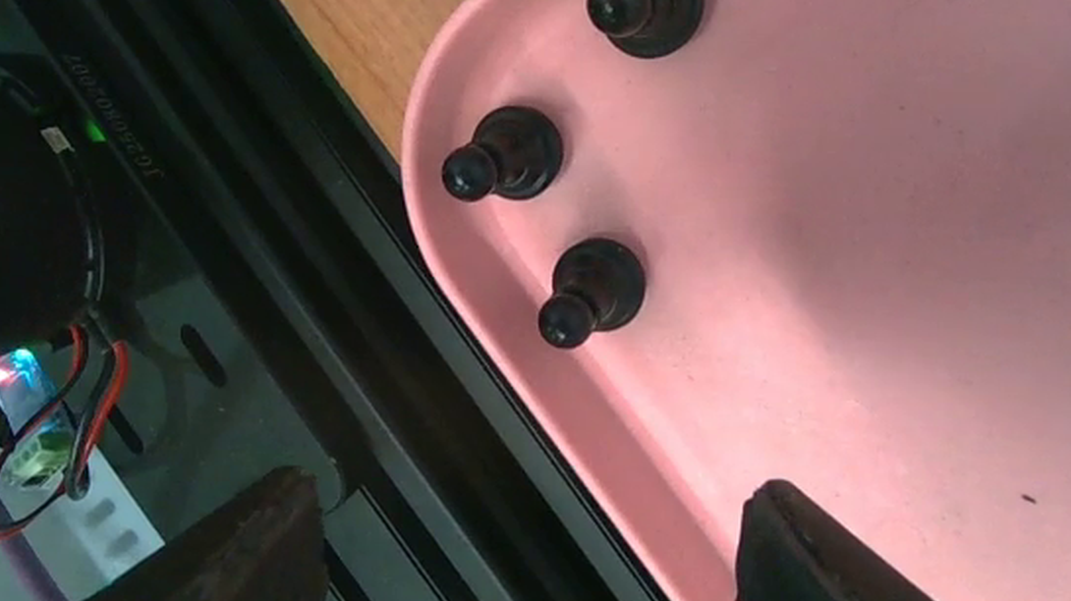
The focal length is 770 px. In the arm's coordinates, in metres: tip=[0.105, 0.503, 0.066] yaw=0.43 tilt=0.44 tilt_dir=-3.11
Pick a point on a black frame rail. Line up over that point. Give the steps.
Black frame rail: pixel (295, 268)
Spot straight below the gripper: (640, 373)
Error right in the picture ≈ -0.080 m
Error up in the picture ≈ 0.007 m
Picture right, in the arm's axes = (cos(yaw), sin(yaw)) = (cos(0.43), sin(0.43)) = (0.909, 0.417)
Picture up, in the arm's axes = (-sin(yaw), cos(yaw)) = (-0.417, 0.909)
Move = error right × picture right + error up × picture up = -0.080 × (0.909, 0.417) + 0.007 × (-0.417, 0.909) = (-0.076, -0.027) m
Target = tip + move = (0.105, 0.503) + (-0.076, -0.027) = (0.029, 0.476) m
Distance to move = √((-0.076)² + (-0.027)²) = 0.081 m
Lined up before the move (within 0.02 m)? 0.081 ≥ 0.02, so no
